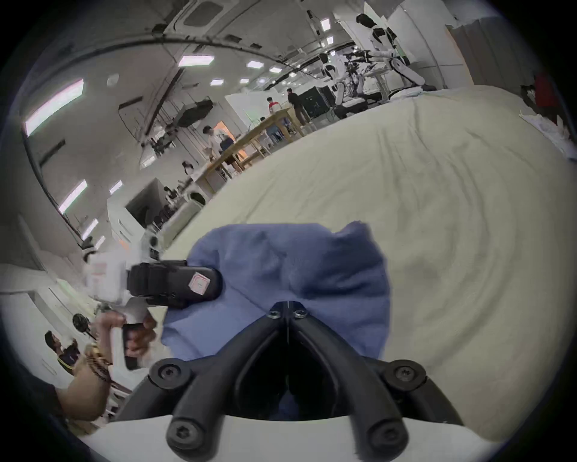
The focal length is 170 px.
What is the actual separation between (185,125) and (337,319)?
8.084 meters

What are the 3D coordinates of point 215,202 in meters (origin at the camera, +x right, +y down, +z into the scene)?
(-0.459, -0.177, 0.990)

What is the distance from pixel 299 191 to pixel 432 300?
29.7 centimetres

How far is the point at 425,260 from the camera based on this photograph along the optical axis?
109 mm

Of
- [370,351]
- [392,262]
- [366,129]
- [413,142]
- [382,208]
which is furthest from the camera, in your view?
[366,129]

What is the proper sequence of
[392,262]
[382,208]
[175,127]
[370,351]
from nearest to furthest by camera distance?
[370,351], [392,262], [382,208], [175,127]

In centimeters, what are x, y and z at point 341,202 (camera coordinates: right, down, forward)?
(7.5, -4.1, 23.4)

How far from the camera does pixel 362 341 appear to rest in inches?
3.25

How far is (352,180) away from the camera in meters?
0.258

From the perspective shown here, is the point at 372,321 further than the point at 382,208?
No

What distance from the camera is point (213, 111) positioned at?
5.729m

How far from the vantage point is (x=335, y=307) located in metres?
0.098

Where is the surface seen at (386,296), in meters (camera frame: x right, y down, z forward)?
(0.067, 0.044, 0.098)

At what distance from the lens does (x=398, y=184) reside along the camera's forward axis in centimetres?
18.8

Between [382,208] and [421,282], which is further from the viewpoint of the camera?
[382,208]

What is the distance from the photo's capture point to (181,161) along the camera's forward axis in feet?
20.746

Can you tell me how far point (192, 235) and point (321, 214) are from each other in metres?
0.690

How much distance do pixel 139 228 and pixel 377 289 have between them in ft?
24.574

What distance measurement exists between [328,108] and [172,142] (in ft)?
23.623

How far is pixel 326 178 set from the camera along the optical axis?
31.8cm

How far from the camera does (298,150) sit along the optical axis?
0.684 m

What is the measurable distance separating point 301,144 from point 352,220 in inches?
27.33

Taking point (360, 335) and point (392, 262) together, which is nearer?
point (360, 335)
